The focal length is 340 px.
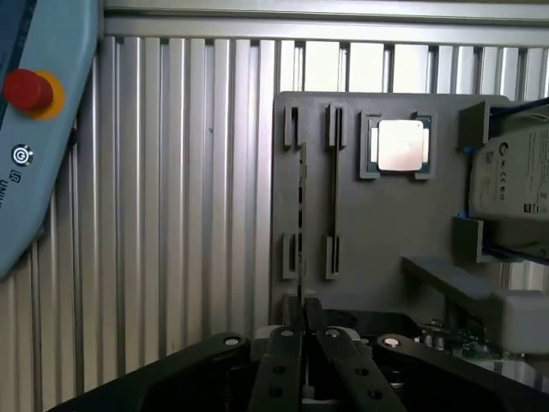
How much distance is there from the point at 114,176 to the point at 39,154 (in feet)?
0.195

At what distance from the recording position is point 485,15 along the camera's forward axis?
0.963 ft

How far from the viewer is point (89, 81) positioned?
0.297 meters

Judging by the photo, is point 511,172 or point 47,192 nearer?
point 511,172

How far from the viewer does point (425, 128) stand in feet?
0.931

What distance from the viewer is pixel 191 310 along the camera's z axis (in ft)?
1.021

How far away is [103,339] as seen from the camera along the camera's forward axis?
31.2 centimetres

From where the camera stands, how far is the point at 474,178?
0.284m

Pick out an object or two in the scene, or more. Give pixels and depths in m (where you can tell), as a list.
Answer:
- grey fixture plate [386,233]: 0.300 m
- ram [301,202]
- hard drive [515,184]: 0.237 m
- red button [29,90]: 0.238 m
- silver processor [400,144]: 0.281 m

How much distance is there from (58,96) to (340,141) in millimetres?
223

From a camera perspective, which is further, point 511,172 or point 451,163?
point 451,163

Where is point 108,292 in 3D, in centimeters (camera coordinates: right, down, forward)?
(-15.2, 7.6, 30.9)

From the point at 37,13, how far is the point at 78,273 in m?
0.216

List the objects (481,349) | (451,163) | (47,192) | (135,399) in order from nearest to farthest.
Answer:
(135,399)
(481,349)
(47,192)
(451,163)

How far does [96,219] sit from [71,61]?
0.133m

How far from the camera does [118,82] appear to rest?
29.9 centimetres

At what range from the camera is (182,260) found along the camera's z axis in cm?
30.8

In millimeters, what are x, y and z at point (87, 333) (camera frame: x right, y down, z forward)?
(-174, 115, 311)
